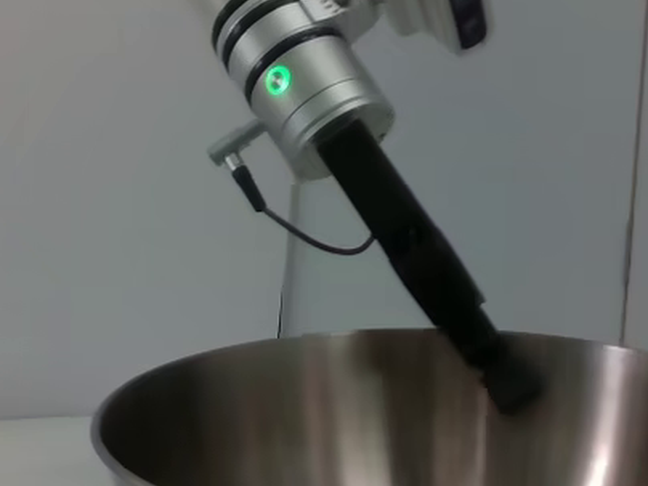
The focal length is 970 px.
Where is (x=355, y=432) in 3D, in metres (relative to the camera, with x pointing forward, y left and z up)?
(0.478, -0.015, -0.093)

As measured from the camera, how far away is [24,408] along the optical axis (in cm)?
87.8

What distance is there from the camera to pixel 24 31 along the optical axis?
0.858m

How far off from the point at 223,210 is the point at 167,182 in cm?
6.9

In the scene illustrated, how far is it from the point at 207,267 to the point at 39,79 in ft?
0.807

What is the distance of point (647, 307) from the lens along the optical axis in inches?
28.92

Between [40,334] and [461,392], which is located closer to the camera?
[461,392]

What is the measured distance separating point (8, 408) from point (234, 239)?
27.6 centimetres

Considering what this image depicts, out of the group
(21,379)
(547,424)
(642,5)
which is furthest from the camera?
(21,379)

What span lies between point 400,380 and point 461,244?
408 millimetres

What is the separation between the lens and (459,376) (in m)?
0.473

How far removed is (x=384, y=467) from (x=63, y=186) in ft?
1.703

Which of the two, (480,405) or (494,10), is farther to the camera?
(494,10)

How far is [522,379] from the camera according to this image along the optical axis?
17.50 inches

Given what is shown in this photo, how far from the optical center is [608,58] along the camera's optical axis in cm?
76.7

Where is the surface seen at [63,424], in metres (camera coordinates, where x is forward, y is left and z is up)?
(0.863, 0.234, -0.163)

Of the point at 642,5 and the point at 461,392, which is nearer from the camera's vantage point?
the point at 461,392

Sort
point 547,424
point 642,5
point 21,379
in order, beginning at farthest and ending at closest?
point 21,379, point 642,5, point 547,424

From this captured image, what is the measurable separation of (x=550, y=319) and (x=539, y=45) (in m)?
0.227

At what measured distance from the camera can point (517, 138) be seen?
83.1cm

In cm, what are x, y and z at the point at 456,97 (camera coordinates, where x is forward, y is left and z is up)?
(88.4, -11.9, 13.1)

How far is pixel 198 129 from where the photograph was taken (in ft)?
3.156

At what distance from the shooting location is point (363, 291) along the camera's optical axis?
96.9cm
